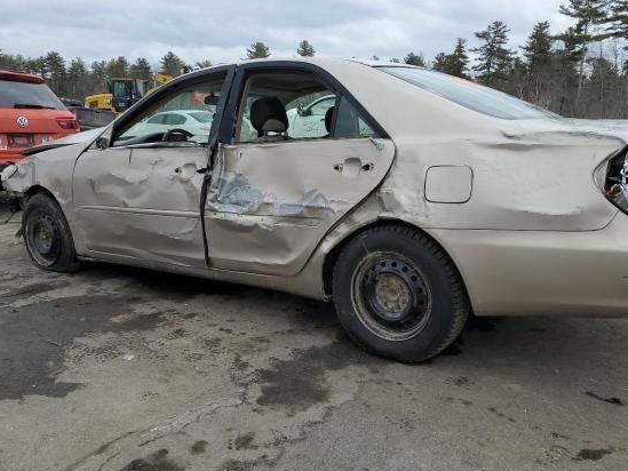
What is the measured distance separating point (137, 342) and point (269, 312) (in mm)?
862

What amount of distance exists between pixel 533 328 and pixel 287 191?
173 centimetres

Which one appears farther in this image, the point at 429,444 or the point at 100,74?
the point at 100,74

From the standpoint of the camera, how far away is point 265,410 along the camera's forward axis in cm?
255

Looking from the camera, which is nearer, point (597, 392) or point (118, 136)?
point (597, 392)

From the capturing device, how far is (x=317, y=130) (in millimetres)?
3182

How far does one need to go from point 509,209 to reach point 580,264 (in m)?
0.37

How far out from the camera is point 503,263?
2.54m

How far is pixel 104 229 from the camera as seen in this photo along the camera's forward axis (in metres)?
4.17

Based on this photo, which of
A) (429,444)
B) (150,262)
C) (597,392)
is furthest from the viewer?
(150,262)

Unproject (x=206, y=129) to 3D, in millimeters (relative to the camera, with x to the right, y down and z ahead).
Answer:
(-678, -669, 3614)

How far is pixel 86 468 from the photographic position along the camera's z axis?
2.17m

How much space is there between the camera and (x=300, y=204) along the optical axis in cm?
310

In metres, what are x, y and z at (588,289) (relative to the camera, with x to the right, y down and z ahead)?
(1.18, 0.23, 2.44)

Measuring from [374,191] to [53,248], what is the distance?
2.99m

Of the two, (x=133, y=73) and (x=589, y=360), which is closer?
(x=589, y=360)

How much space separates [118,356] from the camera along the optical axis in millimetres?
3158

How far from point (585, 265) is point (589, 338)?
115 centimetres

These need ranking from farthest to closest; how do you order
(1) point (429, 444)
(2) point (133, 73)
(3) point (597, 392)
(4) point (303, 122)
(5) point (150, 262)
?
(2) point (133, 73), (5) point (150, 262), (4) point (303, 122), (3) point (597, 392), (1) point (429, 444)

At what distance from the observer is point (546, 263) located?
246 centimetres

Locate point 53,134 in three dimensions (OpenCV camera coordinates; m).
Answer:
(-3.30, -1.29, 7.33)

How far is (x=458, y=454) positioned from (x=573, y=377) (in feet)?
3.27

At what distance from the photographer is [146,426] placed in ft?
8.02
